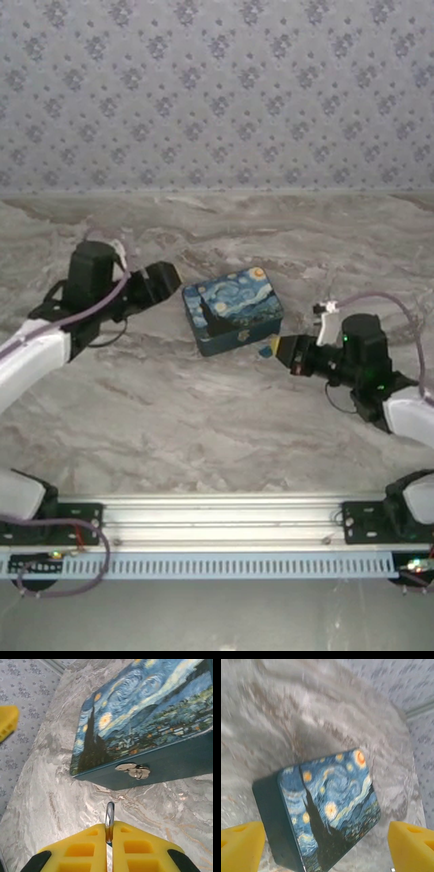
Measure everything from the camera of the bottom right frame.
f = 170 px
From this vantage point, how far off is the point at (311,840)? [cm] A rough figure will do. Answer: 19 cm
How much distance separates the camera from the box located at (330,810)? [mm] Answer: 222 mm
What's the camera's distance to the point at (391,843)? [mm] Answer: 90 mm
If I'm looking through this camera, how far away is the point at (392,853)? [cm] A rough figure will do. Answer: 9 cm
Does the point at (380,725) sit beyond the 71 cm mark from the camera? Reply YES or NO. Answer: NO
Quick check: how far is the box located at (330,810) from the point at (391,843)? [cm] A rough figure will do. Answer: 14 cm
